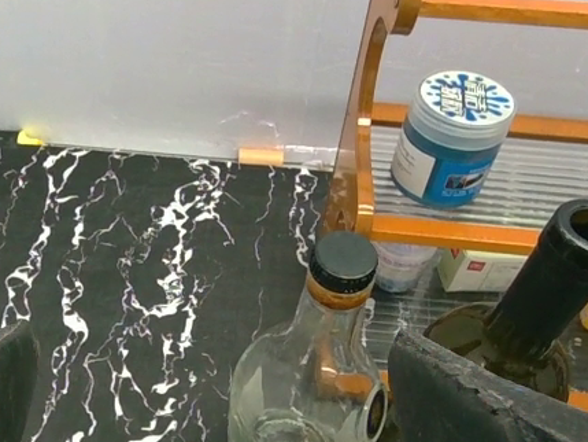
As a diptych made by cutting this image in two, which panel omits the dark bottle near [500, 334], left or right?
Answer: Left
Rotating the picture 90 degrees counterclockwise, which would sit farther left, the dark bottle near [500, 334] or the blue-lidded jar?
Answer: The blue-lidded jar
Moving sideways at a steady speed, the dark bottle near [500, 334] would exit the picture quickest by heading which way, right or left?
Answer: Right
